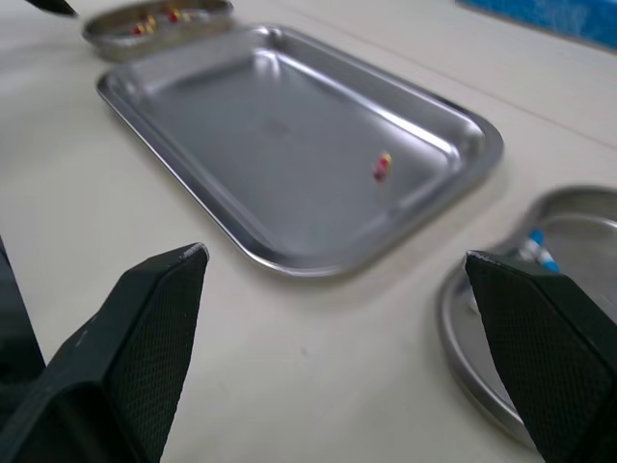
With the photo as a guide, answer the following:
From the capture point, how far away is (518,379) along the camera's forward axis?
0.078 meters

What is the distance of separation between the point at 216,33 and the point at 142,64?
0.403 ft

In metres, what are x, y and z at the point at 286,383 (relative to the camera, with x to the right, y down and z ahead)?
(-0.011, 0.069, 0.173)

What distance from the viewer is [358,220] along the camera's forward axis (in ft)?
0.801

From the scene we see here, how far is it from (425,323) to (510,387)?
113 millimetres

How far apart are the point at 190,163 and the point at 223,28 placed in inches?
9.83

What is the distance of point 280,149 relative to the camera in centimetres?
29.8

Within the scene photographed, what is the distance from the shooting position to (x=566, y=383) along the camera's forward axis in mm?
64

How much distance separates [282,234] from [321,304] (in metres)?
0.055

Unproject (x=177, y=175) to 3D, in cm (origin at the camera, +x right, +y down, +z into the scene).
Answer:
(-8.5, -3.8, 24.3)

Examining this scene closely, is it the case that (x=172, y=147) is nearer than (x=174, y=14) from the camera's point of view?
Yes

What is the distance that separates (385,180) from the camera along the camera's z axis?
0.271 meters

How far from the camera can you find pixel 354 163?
0.935 feet

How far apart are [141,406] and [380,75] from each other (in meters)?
0.334

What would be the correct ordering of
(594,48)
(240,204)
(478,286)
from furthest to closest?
(594,48)
(240,204)
(478,286)

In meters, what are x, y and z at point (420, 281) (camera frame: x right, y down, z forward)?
(0.062, 0.027, 0.210)

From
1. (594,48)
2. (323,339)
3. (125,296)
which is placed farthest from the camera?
(594,48)

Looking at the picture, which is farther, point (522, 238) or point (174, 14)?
point (174, 14)

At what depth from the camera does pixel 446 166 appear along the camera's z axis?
0.281 m

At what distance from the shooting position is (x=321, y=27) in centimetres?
46.4

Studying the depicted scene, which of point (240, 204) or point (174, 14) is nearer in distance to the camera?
point (240, 204)

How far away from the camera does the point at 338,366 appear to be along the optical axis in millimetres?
179
